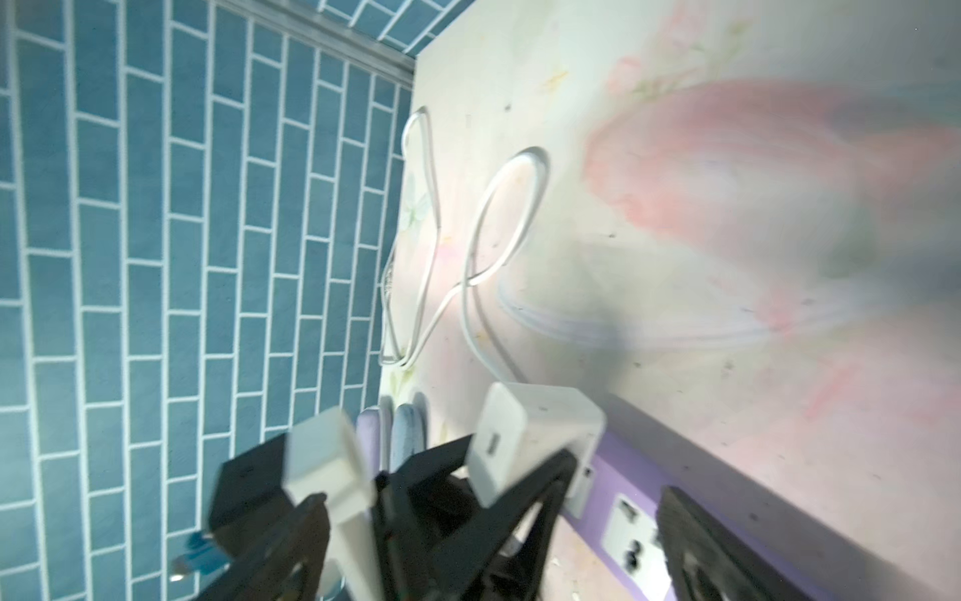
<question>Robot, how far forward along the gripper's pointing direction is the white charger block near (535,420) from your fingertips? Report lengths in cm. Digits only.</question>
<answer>4.8</answer>
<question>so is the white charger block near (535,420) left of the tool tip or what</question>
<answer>no</answer>
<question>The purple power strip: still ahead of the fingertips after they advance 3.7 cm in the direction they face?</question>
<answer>yes</answer>
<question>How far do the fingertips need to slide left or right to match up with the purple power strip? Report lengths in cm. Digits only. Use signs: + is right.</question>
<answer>7.4</answer>
